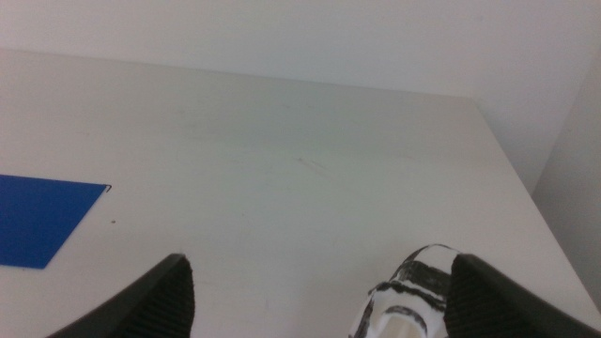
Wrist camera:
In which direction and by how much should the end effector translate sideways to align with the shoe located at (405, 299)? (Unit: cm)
right: 4.5 centimeters
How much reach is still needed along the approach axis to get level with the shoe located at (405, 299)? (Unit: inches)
roughly 2.8 inches
